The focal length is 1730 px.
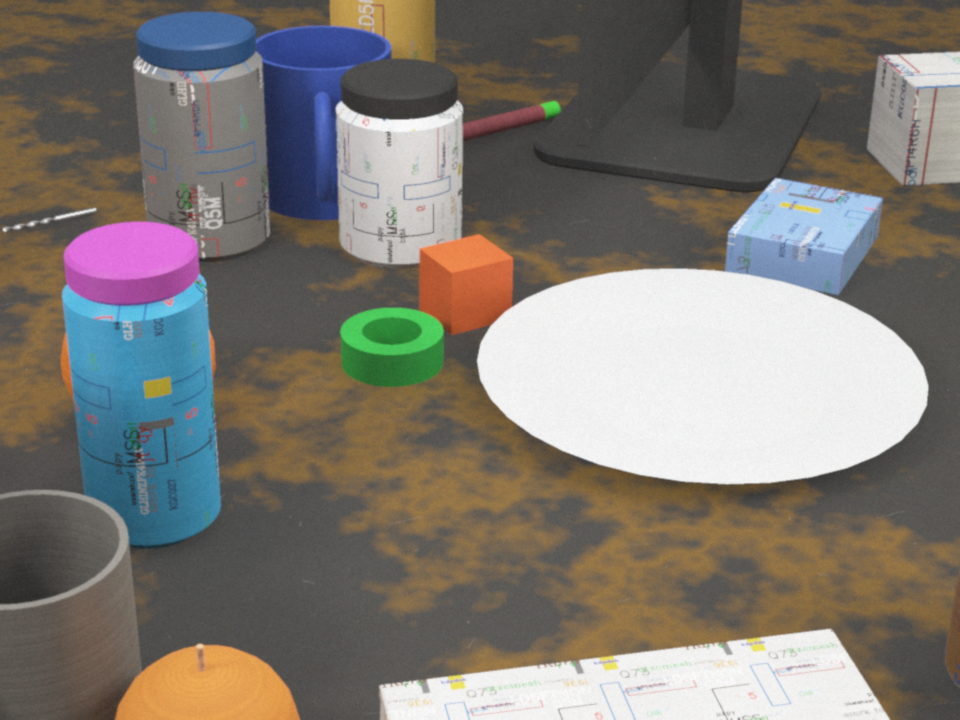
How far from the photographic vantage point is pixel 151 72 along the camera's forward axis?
38.75 inches

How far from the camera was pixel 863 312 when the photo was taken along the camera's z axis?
37.53 inches

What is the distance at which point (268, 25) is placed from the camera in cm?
144.6

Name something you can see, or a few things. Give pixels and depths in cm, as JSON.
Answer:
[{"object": "box", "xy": [804, 235], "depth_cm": 101.5}, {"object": "jar", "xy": [398, 160], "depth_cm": 99.2}]

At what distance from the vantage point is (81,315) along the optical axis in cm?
71.6

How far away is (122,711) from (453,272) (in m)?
0.394

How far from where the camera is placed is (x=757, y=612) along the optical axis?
73.6 centimetres

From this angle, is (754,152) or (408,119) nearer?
(408,119)

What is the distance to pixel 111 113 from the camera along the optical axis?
1.256 metres

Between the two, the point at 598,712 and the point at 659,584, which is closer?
the point at 598,712

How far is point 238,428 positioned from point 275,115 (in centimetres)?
27.5

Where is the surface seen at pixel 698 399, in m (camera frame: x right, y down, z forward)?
(0.112, 0.020, 0.889)

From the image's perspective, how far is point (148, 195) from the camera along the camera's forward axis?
1028mm

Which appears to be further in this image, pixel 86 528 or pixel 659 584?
pixel 659 584

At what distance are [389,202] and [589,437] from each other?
235 millimetres

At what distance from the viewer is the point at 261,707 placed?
0.596 m

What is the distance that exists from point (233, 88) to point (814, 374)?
364 mm

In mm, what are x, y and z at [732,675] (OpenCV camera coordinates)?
(92, 115, 631)
